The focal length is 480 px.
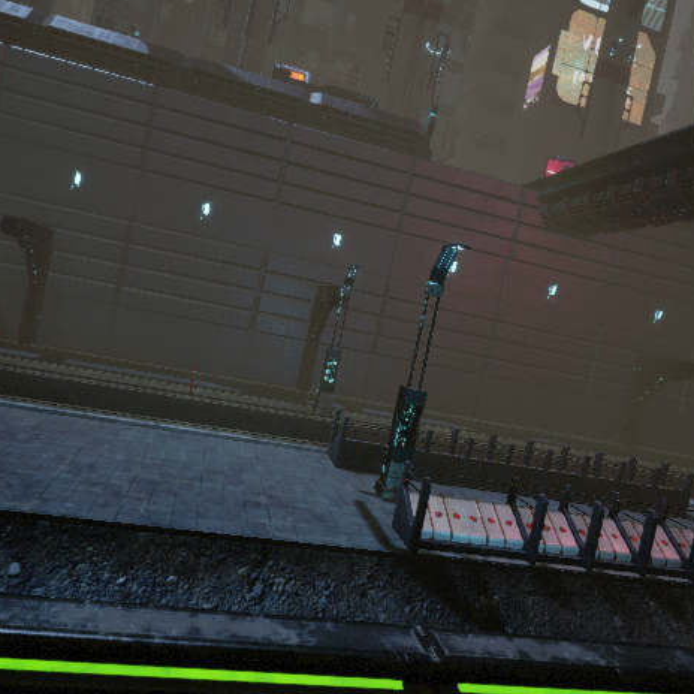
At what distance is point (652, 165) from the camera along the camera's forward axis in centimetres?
1834

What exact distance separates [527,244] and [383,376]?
994cm

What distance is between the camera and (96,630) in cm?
548

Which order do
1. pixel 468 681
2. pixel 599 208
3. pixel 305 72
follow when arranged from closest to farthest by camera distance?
1. pixel 468 681
2. pixel 599 208
3. pixel 305 72

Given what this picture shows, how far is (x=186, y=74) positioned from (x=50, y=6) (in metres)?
9.03

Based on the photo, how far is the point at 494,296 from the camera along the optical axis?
24.9m

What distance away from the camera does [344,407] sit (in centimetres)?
2050

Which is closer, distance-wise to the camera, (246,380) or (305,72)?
(246,380)

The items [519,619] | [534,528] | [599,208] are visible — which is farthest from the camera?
[599,208]

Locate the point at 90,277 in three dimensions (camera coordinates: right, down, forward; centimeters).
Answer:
(-1109, -302, 1966)

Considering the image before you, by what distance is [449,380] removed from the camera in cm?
2479

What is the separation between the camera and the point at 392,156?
2249 cm

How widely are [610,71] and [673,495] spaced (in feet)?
87.4

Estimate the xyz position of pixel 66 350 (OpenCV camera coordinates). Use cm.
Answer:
(-1196, 14, 1945)

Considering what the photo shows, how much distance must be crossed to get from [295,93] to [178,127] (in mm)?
5732

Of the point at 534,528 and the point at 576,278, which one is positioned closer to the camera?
the point at 534,528

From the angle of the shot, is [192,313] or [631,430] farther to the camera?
[631,430]

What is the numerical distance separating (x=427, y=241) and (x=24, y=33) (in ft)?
64.9

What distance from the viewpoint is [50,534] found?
6.84 metres

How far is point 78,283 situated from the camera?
64.1ft

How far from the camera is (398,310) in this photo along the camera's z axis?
23.4 m

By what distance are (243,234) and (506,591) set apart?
17345mm

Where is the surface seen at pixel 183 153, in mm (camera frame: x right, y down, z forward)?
(-7208, -8515, 20032)
